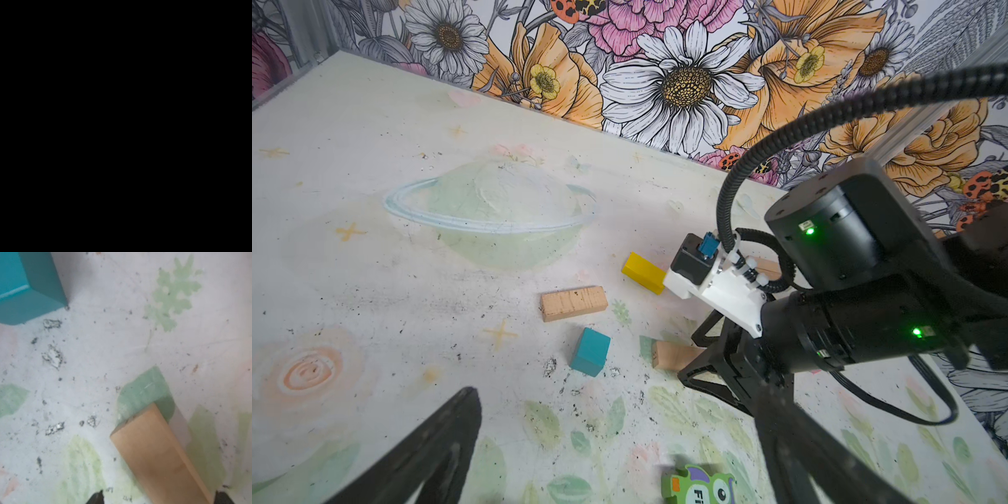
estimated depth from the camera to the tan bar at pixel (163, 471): 0.10 m
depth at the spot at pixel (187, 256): 0.10 m
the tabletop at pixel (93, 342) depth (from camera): 0.11 m
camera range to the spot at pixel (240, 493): 0.10 m
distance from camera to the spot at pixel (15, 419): 0.13 m
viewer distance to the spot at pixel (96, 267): 0.11 m
